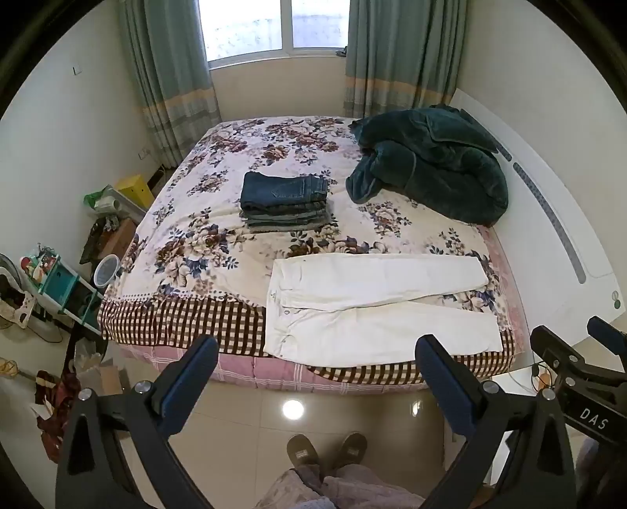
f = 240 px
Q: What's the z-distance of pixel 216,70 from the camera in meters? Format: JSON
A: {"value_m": 1.37}
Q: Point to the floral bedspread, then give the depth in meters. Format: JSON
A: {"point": [188, 242], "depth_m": 0.91}
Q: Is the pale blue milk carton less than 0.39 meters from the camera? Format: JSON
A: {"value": null}
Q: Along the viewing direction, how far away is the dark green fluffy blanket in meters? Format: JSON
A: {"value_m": 0.95}
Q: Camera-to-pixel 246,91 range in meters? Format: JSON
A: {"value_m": 1.57}
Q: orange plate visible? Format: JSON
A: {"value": false}
